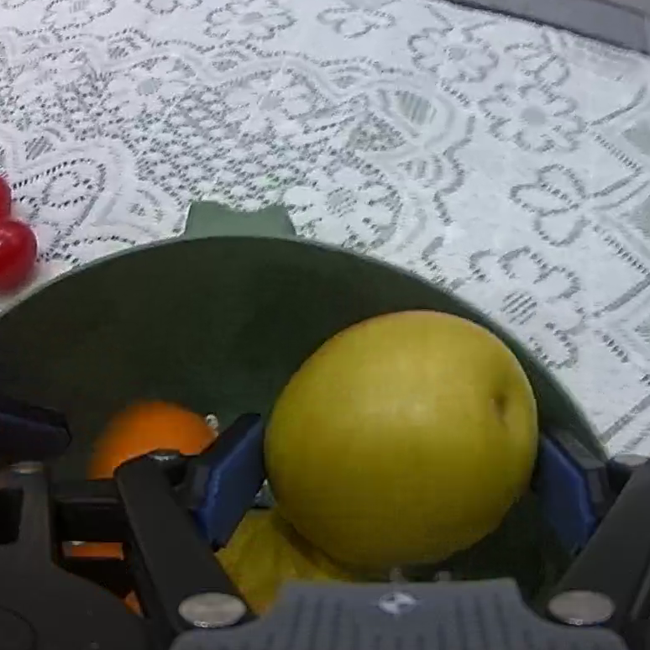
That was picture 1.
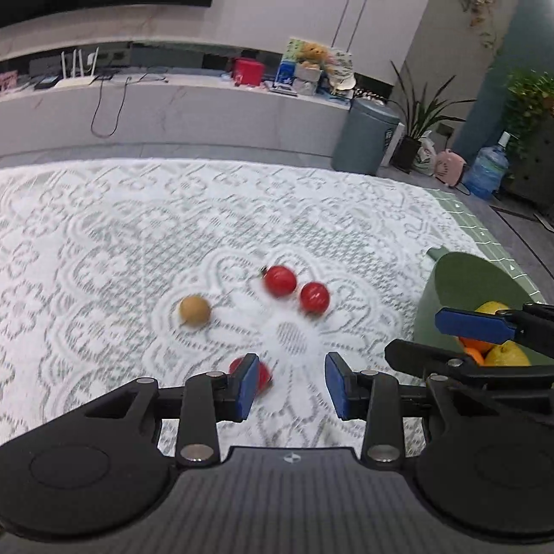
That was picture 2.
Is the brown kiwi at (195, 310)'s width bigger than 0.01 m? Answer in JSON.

{"answer": true}

